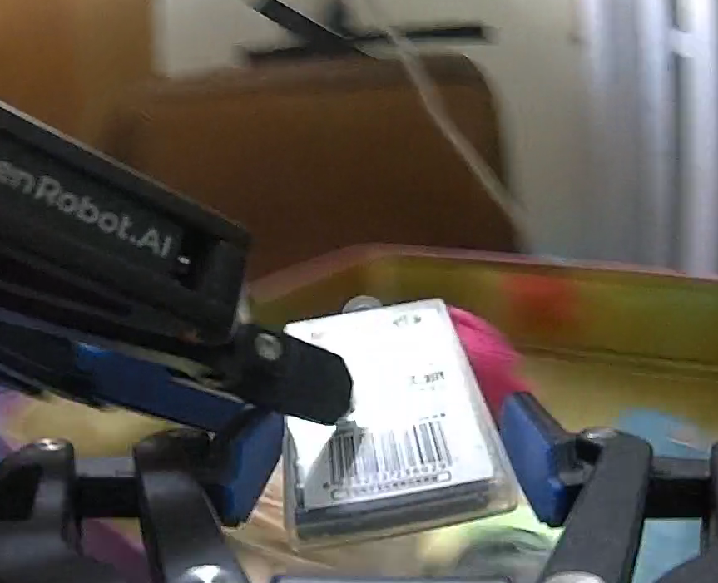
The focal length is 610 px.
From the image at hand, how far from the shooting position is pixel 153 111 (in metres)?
0.500

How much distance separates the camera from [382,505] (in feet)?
0.404

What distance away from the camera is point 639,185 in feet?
1.836

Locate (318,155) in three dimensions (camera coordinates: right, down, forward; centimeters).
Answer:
(-3.5, -11.5, 51.8)

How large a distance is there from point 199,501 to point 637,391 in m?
0.318

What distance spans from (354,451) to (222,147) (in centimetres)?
42.1

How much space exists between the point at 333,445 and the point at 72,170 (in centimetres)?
8.4

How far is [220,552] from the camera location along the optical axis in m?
0.066

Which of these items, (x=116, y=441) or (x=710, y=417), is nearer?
(x=116, y=441)

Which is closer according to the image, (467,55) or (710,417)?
(710,417)

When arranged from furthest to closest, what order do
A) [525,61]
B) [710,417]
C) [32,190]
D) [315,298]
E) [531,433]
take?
[525,61]
[315,298]
[710,417]
[531,433]
[32,190]

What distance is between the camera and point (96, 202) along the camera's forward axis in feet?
0.263

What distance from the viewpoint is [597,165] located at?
0.574 metres

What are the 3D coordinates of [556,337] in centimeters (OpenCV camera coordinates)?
(12.9, 3.1, 39.3)

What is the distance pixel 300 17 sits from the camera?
517 millimetres

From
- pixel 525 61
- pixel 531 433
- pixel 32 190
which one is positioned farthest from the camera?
pixel 525 61

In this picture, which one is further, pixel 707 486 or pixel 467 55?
pixel 467 55

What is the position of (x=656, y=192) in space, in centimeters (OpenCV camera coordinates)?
(28.1, -9.2, 53.6)

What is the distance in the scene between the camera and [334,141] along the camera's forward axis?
20.42 inches

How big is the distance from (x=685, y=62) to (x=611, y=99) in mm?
86

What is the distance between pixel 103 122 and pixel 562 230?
1.502ft

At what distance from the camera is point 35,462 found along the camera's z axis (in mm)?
82

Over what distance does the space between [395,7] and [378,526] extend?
1.683 ft
